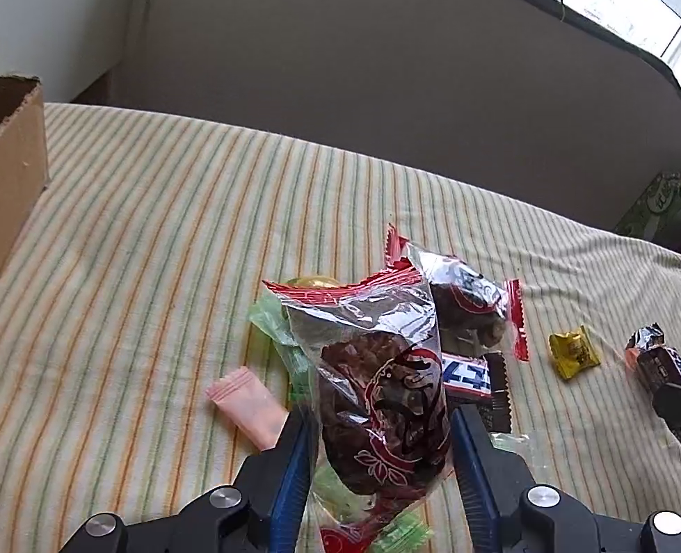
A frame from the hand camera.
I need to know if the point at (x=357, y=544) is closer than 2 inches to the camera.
nope
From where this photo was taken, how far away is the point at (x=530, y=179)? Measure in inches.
31.1 inches
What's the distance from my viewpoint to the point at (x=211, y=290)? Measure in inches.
7.5 inches
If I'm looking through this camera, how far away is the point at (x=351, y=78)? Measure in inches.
25.7 inches
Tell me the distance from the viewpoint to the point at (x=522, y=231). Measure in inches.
12.1 inches
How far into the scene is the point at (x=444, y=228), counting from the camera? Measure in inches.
11.0 inches
